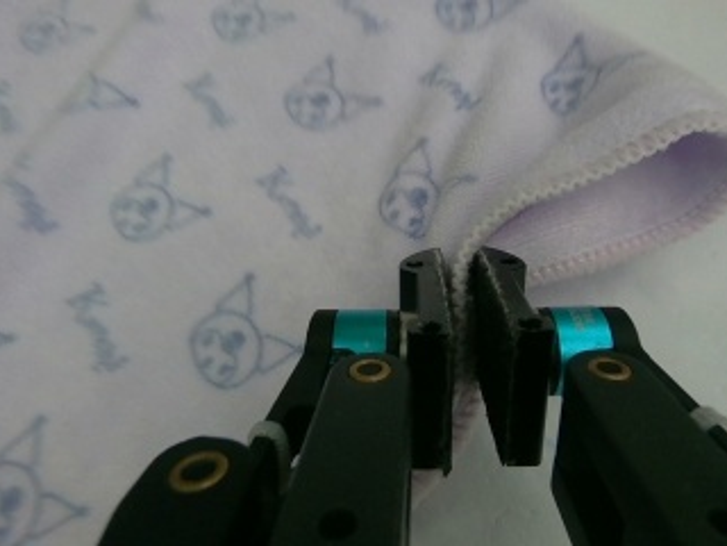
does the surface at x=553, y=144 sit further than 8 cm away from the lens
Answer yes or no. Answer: yes
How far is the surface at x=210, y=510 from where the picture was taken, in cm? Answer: 5.2 cm
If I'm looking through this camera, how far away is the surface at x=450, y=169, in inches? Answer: 5.0 in
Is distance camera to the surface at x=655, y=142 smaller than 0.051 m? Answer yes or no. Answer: no
